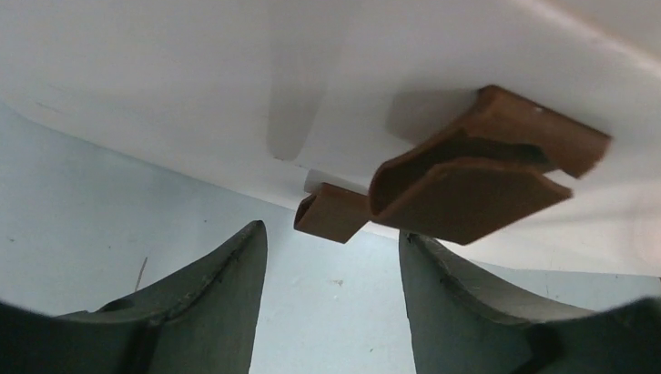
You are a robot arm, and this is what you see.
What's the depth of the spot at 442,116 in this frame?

It's roughly 0.070 metres from the lens.

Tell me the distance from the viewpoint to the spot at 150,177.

Somewhere near 0.162 metres.

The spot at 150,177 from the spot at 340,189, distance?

~0.089 metres

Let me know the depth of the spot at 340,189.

0.119 metres.

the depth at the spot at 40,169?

Depth: 0.151 metres.

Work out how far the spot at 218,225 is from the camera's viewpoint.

Depth: 0.167 metres.

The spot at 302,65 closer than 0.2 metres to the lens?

Yes

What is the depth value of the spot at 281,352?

Roughly 0.166 metres.

